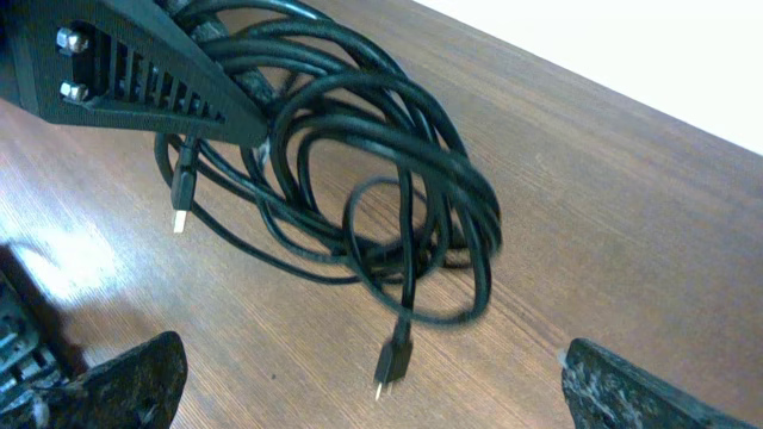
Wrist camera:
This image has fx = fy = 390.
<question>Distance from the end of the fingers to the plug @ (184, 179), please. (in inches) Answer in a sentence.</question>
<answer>The gap from the gripper tips to the plug @ (184, 179) is around 5 inches.</answer>
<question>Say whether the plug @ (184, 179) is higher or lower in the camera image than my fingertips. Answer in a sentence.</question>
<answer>The plug @ (184, 179) is higher in the camera image.</answer>
